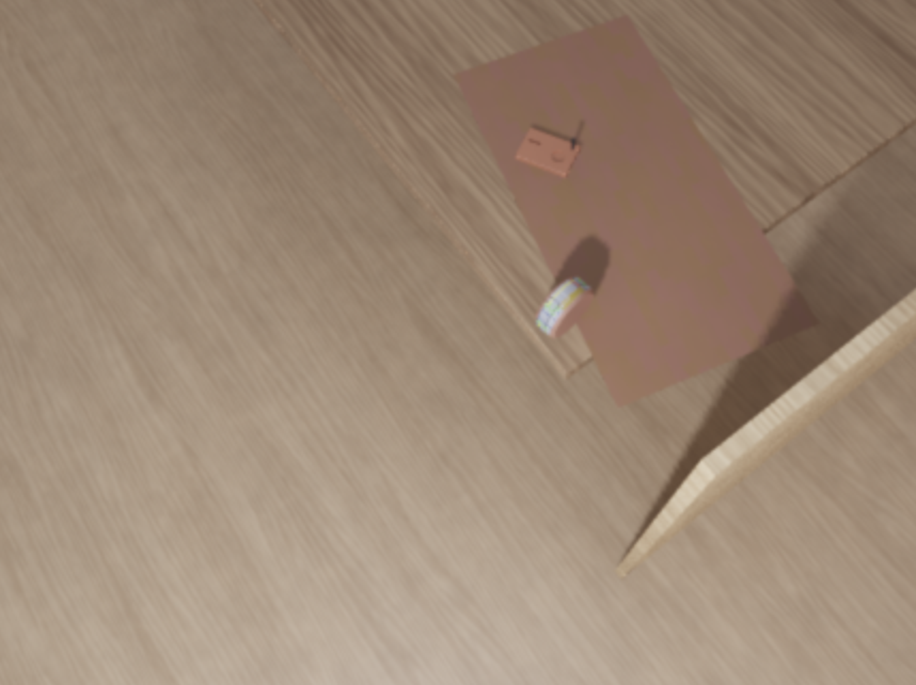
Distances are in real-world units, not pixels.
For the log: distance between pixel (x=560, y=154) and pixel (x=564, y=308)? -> Roughly 30.0 centimetres.
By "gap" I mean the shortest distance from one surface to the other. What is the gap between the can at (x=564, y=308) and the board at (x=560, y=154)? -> Roughly 19.5 centimetres.
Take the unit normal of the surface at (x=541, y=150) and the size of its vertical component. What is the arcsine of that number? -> Roughly 90°.
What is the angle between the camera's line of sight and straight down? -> Roughly 22°.
